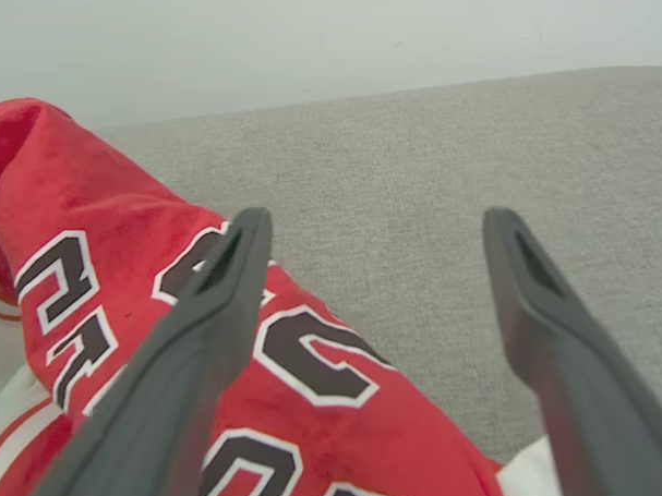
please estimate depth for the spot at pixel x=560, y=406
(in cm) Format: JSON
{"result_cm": 7.4}
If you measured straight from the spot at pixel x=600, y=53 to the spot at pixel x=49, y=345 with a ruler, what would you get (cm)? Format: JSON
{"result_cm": 62.5}
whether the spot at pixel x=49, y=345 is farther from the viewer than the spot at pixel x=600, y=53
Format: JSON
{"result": false}
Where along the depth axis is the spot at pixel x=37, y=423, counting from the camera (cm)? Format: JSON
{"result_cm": 20.4}
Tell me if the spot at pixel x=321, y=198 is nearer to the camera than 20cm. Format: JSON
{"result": false}
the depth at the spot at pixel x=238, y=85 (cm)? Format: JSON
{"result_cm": 60.1}
